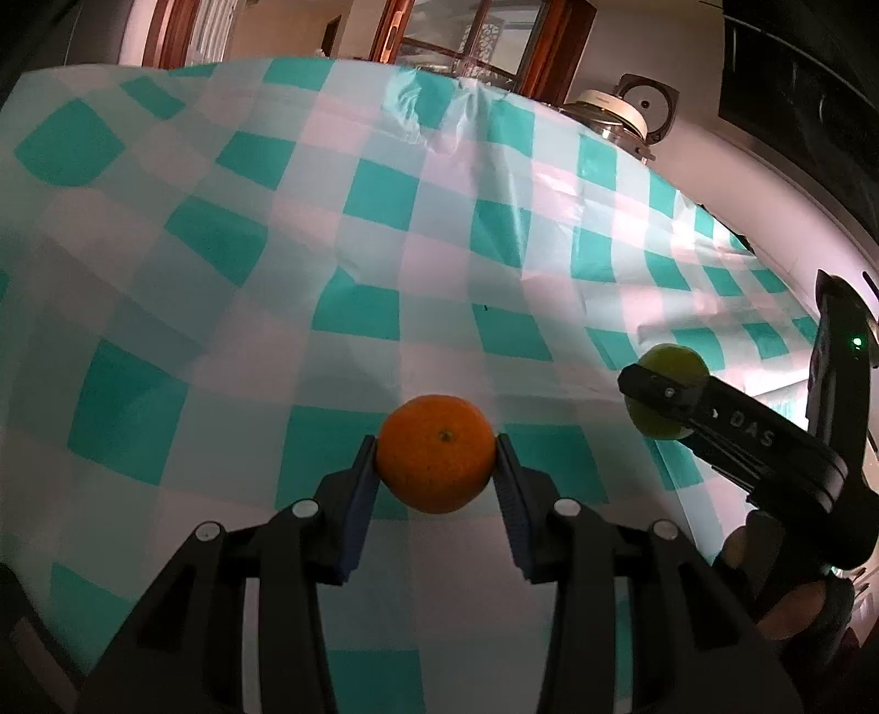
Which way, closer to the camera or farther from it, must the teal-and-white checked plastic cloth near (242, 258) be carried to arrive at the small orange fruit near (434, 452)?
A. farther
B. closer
B
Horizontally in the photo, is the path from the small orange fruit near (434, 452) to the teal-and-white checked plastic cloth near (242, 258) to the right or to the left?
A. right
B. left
B
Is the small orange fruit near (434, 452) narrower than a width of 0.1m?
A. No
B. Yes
B
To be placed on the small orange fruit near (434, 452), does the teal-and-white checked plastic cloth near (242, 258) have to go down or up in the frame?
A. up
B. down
B
